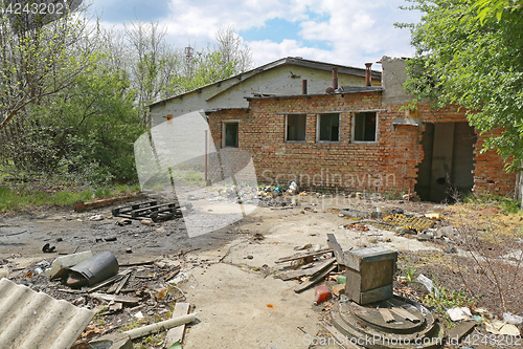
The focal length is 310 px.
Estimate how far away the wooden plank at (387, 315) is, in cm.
295.9
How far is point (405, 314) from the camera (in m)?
2.98
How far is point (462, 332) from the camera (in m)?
2.91
